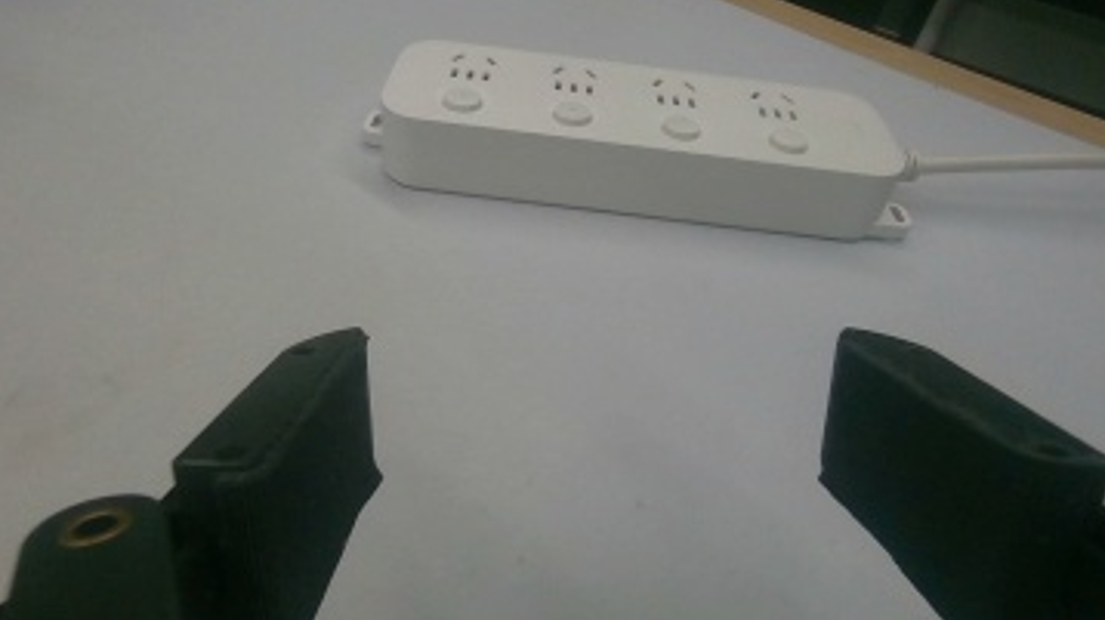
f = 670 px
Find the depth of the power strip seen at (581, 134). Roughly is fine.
approx. 10 in
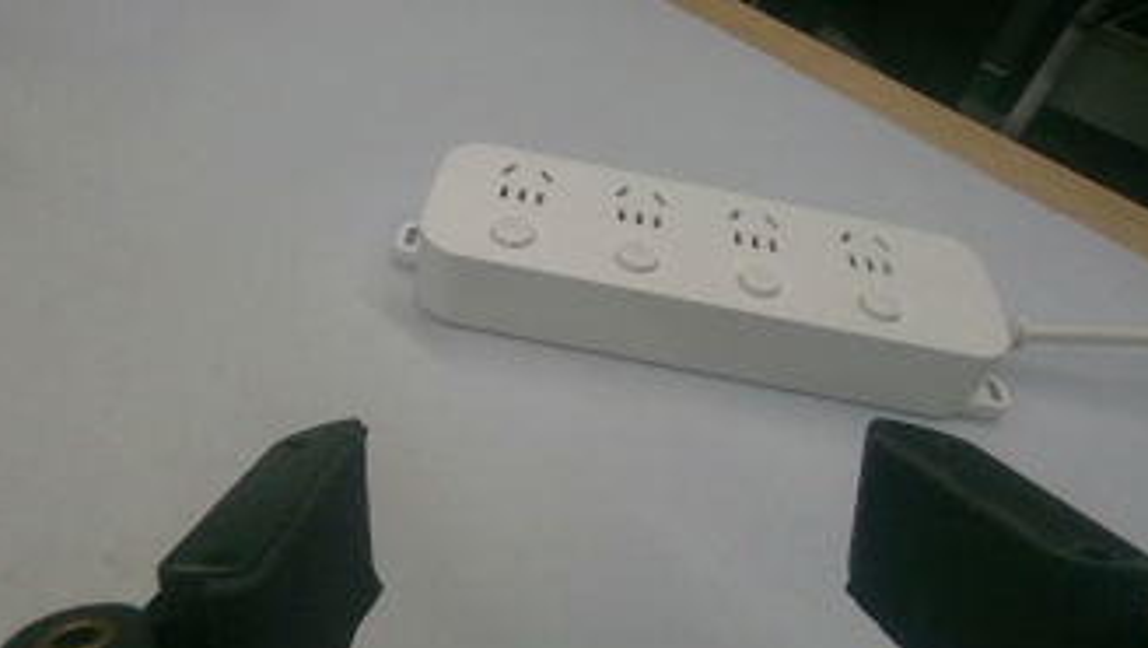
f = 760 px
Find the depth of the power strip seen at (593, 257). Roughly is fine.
approx. 10 in
